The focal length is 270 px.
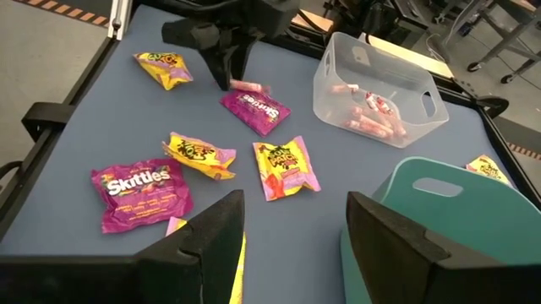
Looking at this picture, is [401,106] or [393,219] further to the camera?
[401,106]

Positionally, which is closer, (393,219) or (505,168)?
(393,219)

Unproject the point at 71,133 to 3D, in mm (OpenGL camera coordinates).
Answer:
(-207, 20, -280)

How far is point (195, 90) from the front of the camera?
37.6cm

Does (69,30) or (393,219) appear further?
(69,30)

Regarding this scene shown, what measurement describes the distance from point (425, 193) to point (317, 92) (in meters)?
0.222

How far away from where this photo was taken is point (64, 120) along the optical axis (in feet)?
0.929

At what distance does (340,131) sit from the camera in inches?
16.93

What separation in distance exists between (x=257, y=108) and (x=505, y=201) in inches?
12.19

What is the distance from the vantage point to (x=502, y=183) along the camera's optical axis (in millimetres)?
281

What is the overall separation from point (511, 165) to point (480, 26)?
13.243ft

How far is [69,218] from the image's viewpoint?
237mm

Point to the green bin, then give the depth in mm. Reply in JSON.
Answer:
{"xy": [448, 220], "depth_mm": 325}

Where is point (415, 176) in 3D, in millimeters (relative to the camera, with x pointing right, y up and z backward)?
(144, -24, -275)

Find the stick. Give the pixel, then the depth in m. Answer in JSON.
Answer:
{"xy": [247, 87], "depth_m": 0.406}

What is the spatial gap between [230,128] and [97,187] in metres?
0.163

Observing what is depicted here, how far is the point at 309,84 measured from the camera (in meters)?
0.474

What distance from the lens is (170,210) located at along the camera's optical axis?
0.266 metres

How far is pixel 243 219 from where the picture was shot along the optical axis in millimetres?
97
